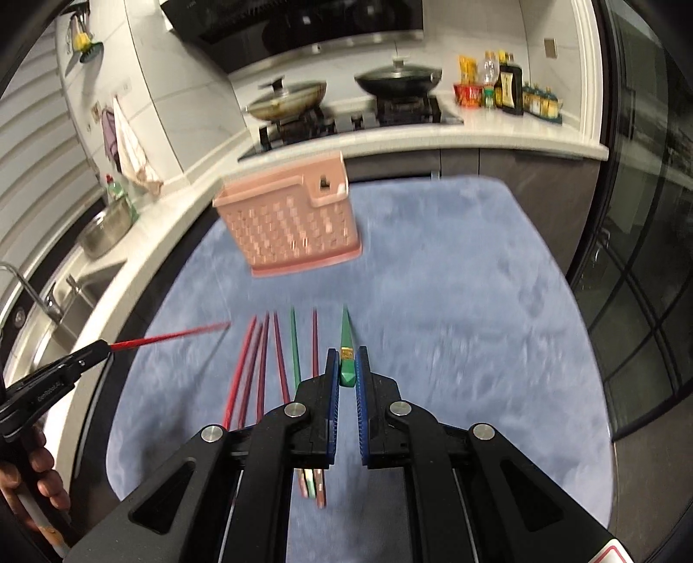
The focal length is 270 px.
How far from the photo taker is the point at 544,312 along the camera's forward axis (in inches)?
10.60

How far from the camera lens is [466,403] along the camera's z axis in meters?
0.23

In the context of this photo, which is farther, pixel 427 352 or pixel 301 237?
pixel 301 237

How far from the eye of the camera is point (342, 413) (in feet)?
0.84

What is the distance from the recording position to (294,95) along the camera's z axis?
717mm

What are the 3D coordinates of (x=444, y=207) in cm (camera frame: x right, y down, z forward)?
(17.4, -15.2, 44.9)

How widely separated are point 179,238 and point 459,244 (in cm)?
63.2

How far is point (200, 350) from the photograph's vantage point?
0.35m

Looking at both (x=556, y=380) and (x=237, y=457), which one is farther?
(x=556, y=380)

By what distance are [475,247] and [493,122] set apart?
63.6 centimetres

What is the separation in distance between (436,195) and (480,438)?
492 mm

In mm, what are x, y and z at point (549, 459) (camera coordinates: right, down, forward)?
(192, 161, 163)

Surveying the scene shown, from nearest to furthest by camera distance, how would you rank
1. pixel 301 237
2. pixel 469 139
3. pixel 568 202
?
pixel 301 237 → pixel 469 139 → pixel 568 202

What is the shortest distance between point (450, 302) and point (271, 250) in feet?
0.86

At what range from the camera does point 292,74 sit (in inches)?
35.98

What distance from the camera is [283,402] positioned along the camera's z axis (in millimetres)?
274

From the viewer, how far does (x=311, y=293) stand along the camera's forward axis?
1.235 ft
